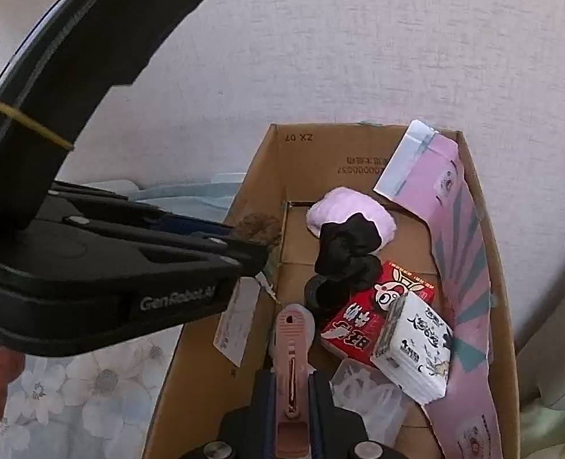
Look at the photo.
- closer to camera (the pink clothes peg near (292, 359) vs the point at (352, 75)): pink clothes peg near (292, 359)
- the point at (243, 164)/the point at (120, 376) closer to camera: point at (120, 376)
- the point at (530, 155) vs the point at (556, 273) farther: point at (556, 273)
